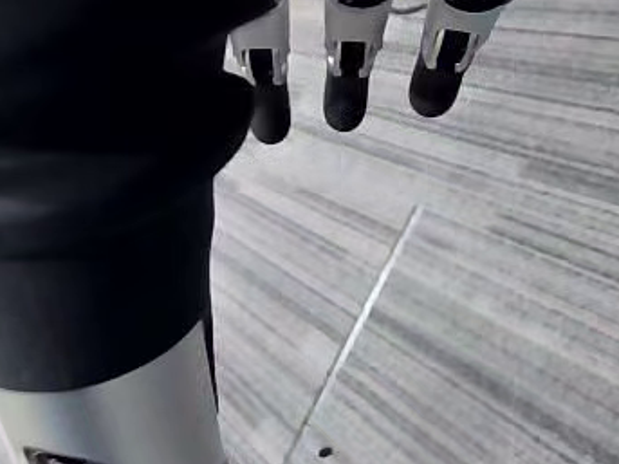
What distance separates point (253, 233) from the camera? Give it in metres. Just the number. 0.678
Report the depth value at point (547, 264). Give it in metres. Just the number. 0.444
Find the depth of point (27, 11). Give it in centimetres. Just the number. 4.2
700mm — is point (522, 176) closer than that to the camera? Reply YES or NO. YES
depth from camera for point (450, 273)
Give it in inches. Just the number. 19.6
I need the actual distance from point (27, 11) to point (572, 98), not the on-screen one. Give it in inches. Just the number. 19.5
